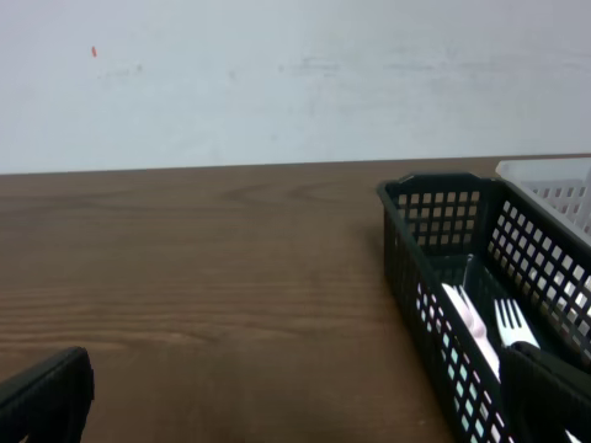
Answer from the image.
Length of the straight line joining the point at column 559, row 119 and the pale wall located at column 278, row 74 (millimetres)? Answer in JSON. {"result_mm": 446}
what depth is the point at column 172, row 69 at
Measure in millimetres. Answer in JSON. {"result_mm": 538}
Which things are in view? Dark basket, white fork, other utensils, pale basket, gripper fingers
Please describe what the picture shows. A dark perforated basket holding a white fork and other utensils stands at the right of a mostly empty brown wooden surface, with a paler basket behind it and black gripper fingers at the lower edges.
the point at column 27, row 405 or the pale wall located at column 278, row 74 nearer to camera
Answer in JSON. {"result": "point at column 27, row 405"}
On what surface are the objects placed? They are placed on a brown wood-grain surface.
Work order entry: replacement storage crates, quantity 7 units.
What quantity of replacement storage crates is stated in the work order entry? 7 units
